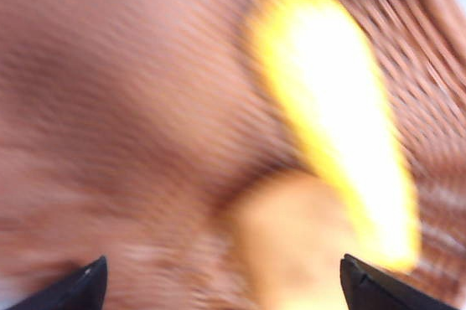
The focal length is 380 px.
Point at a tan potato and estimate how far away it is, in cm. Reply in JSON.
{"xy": [292, 229], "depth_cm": 20.7}
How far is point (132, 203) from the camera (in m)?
0.20
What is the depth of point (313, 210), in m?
0.21
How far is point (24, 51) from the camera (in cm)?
17.9
